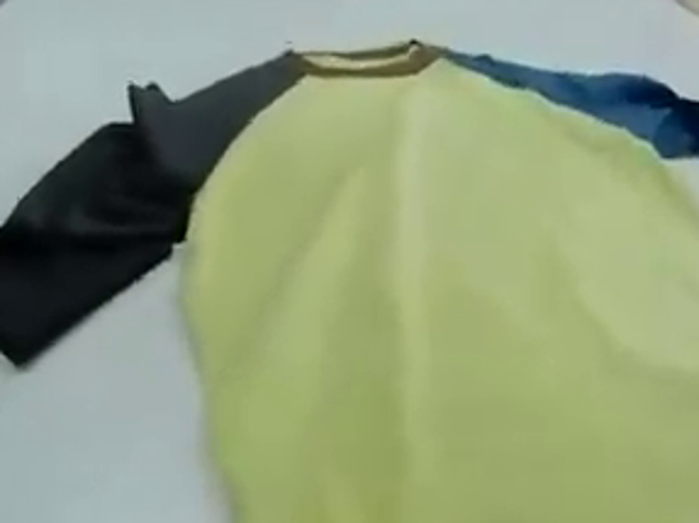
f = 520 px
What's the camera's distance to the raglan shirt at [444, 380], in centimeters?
20.7
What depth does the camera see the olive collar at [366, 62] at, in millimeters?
407
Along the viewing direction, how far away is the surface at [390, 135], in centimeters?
33.1
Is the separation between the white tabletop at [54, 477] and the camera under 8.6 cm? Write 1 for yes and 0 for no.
0
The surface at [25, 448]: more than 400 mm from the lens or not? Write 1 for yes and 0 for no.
0
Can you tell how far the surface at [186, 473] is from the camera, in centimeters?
17.6
